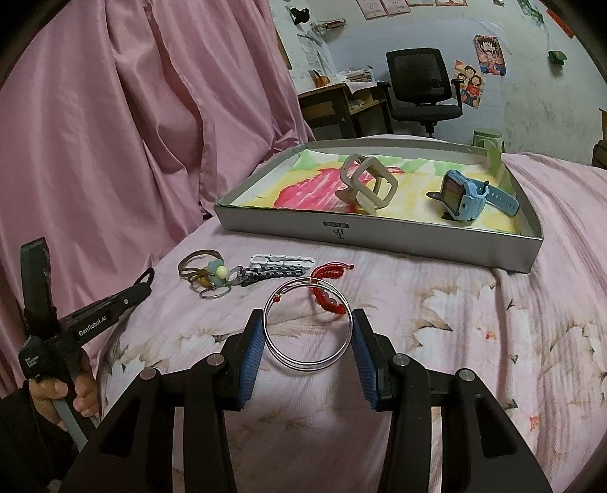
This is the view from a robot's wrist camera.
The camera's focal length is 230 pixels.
Which is closest to the camera between point (191, 173) and point (313, 222)? -> point (313, 222)
Guess how far point (156, 173) is from the lens. -> 41 cm
Depth reading at point (450, 125)? -> 145 cm
What's the depth to point (478, 289)? -> 13 cm
